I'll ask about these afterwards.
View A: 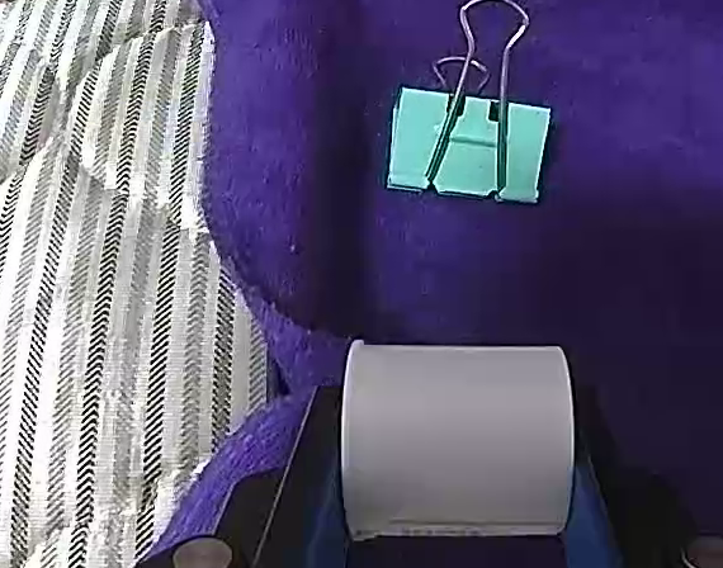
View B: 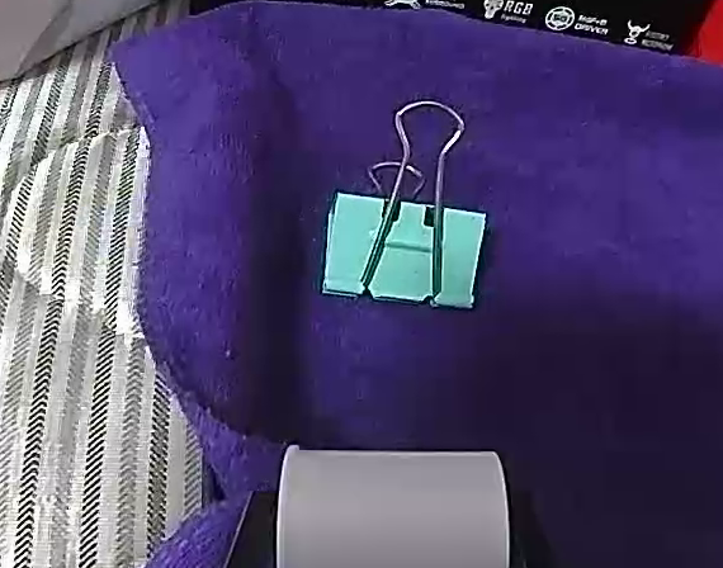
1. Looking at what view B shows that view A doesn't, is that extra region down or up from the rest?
up
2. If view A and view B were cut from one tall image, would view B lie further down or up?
up
